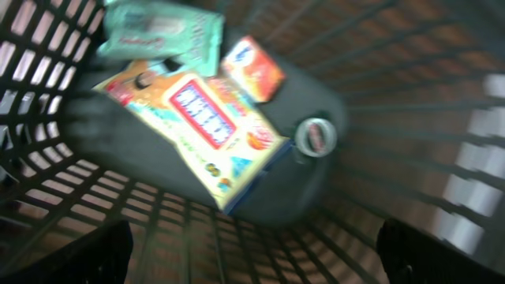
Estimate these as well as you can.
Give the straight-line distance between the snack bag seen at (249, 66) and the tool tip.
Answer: 0.265 m.
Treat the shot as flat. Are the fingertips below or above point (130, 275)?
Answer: Above.
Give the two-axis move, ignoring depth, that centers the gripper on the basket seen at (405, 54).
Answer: Right 0.138 m; up 0.042 m.
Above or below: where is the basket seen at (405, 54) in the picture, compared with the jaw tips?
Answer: Above.
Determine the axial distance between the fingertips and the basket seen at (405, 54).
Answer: 0.172 m.
